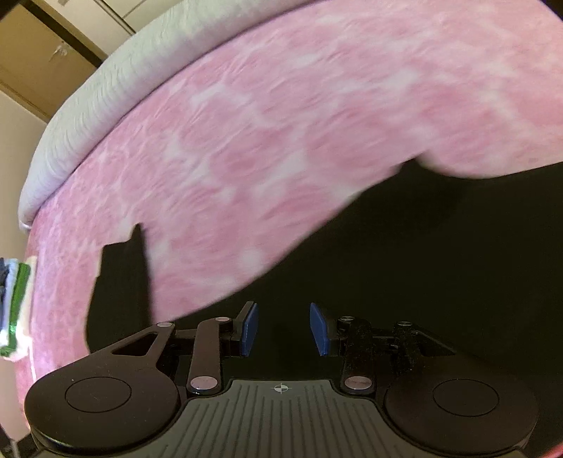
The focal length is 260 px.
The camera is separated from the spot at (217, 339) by 3.1 in.
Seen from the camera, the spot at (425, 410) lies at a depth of 1.7 in.
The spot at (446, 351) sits 2.6 in from the camera.
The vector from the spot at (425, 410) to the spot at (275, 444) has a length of 1.3 in.
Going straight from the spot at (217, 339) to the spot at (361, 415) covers 2.0 in.
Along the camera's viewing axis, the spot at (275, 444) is 1.6 in out.
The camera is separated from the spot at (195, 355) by 2.7 in.
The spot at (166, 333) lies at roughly 3.2 in from the camera.
